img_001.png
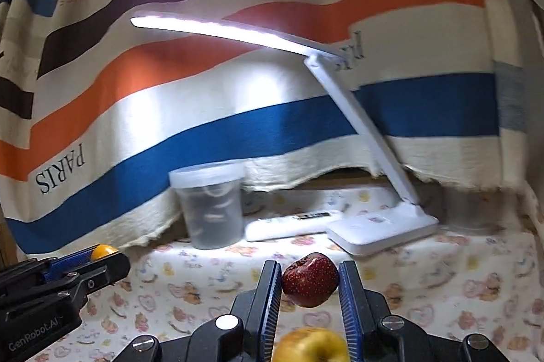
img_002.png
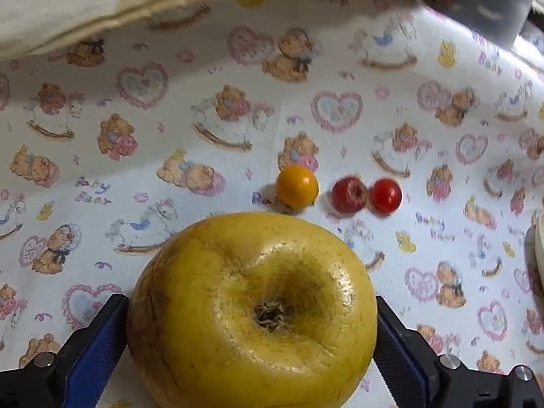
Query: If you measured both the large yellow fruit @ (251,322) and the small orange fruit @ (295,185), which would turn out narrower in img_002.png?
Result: the small orange fruit
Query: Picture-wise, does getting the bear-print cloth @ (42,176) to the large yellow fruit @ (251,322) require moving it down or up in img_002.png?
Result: down
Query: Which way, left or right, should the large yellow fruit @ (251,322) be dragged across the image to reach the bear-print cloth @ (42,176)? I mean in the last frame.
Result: left
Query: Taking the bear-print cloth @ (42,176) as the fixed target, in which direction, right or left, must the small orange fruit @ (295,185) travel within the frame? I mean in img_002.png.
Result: left
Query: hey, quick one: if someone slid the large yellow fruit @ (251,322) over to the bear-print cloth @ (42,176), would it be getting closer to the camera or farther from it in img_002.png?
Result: farther
